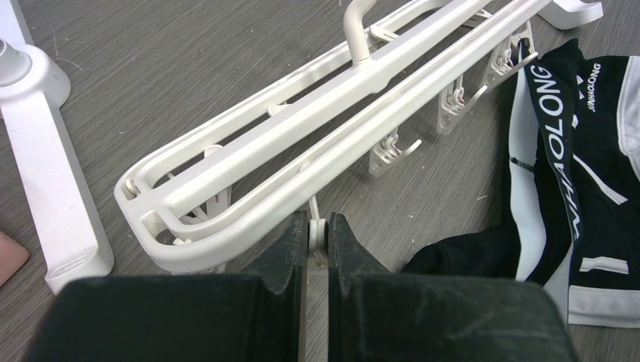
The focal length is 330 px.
[request] How far away from the viewer does point column 86, row 188 sit? Give it in inches. Just the number.
[reply] 9.0
[request] From this vantage point, how far off is point column 57, row 240? Give it in inches. Just the number.
[reply] 7.7
[request] Which one is less deep in the scene, point column 280, row 16 or point column 229, row 216?
[reply] point column 229, row 216
[request] Depth to point column 198, row 200, please. Give it in inches. Just the number.
[reply] 5.8
[request] what is distance of point column 308, row 198 to the camera
Give it in inches. Just the number.
[reply] 5.8
[request] What's the distance from my viewpoint to point column 90, row 207? Give it in inches. Just the number.
[reply] 8.6
[request] Could you tell me how far apart point column 308, row 198 and point column 57, row 240 really are? Give it in inches. Just the number.
[reply] 6.5
